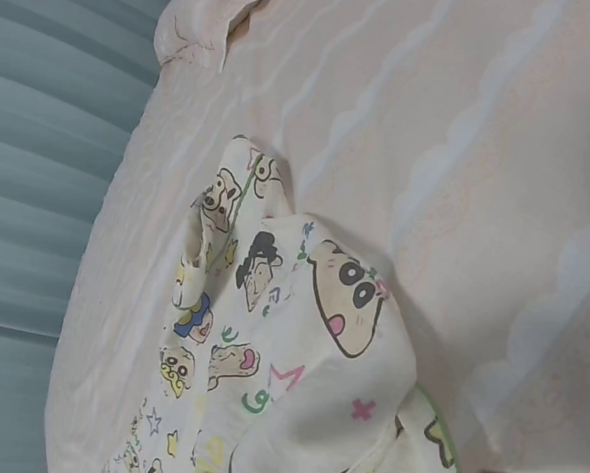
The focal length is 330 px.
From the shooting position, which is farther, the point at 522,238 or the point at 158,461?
the point at 158,461

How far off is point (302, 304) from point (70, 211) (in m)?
1.50

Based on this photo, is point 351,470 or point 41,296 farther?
point 41,296

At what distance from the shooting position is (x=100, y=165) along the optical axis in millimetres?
1300

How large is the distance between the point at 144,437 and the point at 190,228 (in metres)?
0.21

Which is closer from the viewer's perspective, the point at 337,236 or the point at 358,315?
the point at 358,315

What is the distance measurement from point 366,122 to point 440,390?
15.3 centimetres

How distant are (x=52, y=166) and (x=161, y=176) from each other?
106.4 cm

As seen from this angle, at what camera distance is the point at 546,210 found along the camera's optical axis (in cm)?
10.3

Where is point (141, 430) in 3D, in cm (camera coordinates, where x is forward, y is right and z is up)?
(28.2, -16.2, -18.6)

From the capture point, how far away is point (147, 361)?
32.5 centimetres

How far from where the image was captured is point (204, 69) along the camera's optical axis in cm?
54.2

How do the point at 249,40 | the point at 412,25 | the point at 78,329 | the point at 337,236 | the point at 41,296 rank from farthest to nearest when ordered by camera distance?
1. the point at 41,296
2. the point at 78,329
3. the point at 249,40
4. the point at 412,25
5. the point at 337,236

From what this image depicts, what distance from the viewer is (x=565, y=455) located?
0.06m

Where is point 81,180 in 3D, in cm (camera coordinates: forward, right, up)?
(127.9, -88.2, 26.3)

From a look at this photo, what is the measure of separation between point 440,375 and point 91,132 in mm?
1506

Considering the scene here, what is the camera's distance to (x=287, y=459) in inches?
4.15

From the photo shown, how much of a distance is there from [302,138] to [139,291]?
0.30 m

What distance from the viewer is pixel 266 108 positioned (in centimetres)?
29.9

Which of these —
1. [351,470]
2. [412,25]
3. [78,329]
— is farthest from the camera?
[78,329]

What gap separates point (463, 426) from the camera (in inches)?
3.53

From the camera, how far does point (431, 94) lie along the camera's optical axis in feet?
0.55

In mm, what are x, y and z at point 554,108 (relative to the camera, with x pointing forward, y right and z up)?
(114, 106, 60)
